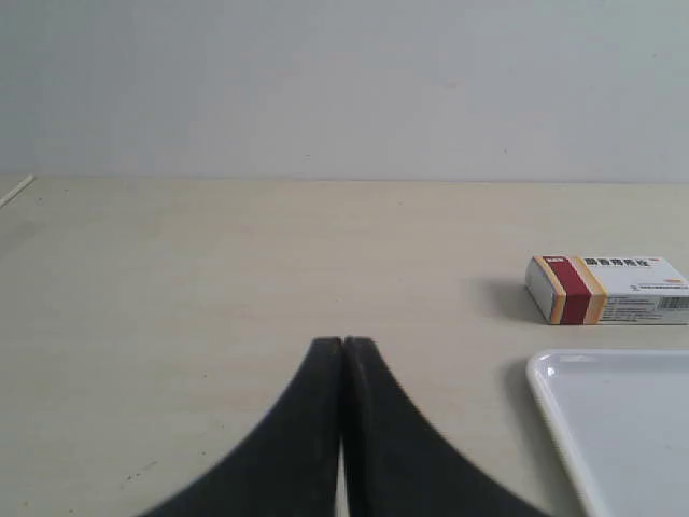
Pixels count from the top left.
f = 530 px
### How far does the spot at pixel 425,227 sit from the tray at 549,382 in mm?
241mm

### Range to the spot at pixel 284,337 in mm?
422mm

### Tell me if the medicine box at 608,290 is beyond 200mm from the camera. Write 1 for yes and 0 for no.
1

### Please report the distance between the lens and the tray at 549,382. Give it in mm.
380mm

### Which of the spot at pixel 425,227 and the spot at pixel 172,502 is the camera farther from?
the spot at pixel 425,227

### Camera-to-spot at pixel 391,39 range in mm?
610mm

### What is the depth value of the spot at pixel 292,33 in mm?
603mm

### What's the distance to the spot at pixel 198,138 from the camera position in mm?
667mm

